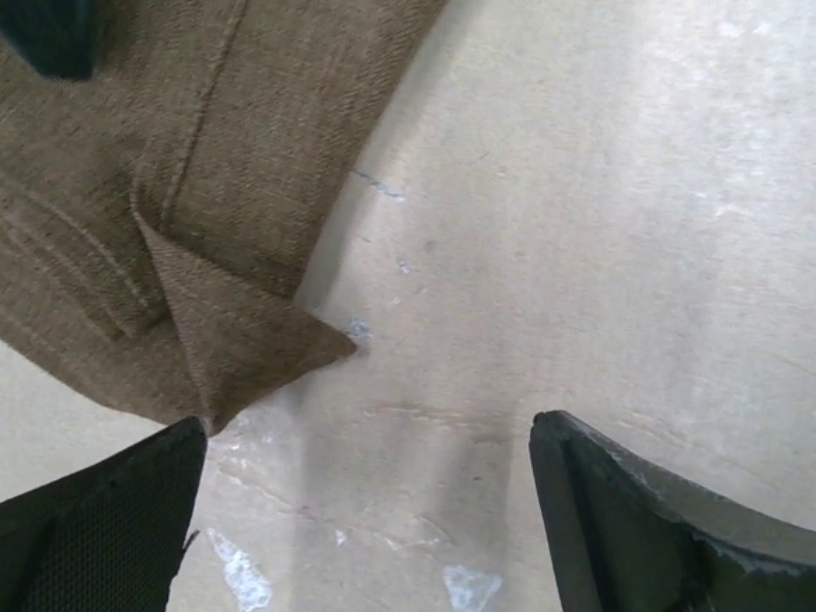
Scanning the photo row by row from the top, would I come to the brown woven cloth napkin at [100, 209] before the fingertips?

yes

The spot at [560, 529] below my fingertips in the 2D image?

yes

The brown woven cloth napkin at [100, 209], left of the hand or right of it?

left

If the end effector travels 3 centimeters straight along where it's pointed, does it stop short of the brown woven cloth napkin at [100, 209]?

yes

